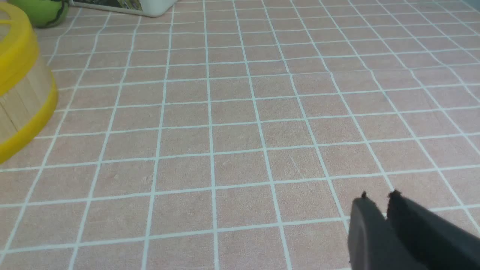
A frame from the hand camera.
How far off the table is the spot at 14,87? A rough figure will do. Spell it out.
two inches
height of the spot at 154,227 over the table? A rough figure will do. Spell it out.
zero inches
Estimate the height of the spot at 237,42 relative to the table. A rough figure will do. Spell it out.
zero inches
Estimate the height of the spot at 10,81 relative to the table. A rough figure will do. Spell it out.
two inches
